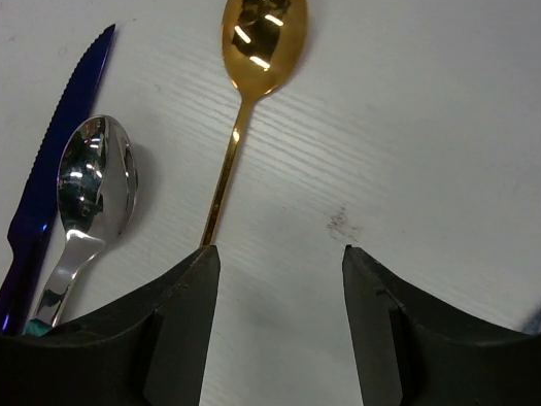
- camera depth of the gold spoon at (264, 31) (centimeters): 17
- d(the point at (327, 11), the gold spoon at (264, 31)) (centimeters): 4
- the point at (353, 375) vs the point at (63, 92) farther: point at (63, 92)
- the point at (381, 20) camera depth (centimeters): 19
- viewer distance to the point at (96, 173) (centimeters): 17
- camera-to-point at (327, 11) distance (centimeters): 19
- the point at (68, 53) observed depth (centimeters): 20
